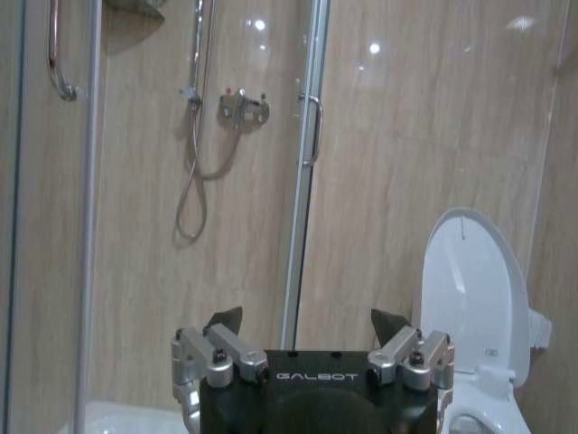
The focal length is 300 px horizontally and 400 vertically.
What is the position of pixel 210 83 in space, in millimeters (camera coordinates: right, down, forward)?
(-346, -425, 1214)

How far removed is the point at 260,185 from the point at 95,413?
3.172ft

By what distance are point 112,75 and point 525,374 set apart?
1740mm

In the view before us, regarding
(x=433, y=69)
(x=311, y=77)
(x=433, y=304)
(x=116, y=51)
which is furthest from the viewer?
(x=433, y=69)

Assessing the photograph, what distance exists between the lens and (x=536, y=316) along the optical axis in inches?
48.68

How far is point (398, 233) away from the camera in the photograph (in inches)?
51.45

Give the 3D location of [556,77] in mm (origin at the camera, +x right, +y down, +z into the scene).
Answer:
(1177, -482, 1322)

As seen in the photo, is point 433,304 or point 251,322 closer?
point 433,304

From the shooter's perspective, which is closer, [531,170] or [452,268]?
[452,268]

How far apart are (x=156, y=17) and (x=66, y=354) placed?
1032mm

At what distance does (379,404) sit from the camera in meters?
0.124

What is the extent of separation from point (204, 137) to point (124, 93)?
34.5cm

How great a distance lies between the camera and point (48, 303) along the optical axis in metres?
0.970

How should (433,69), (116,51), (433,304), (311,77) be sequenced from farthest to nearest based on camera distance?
(433,69)
(116,51)
(433,304)
(311,77)

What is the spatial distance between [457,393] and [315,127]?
0.799m

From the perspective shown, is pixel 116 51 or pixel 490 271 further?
pixel 116 51

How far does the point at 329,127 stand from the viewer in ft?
4.142

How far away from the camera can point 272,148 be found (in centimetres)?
124.5

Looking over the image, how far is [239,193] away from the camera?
124.2 centimetres

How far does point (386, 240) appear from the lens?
130.4cm

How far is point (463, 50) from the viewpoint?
1.289 metres

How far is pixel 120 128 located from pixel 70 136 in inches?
8.25

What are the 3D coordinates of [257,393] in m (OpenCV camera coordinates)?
(-0.016, 0.058, 0.130)
